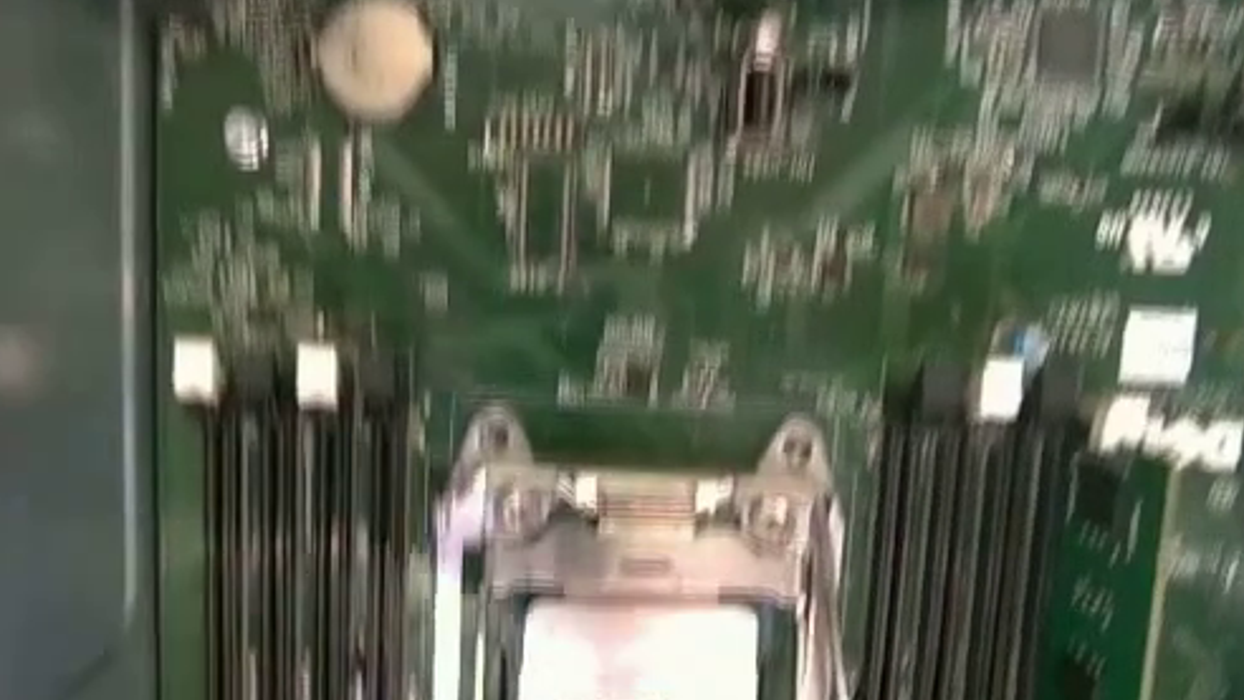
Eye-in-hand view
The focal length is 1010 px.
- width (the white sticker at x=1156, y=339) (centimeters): 1.4
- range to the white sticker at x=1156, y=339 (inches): 7.3
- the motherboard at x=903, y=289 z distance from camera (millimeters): 185
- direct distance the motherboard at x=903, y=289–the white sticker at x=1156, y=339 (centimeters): 4.9
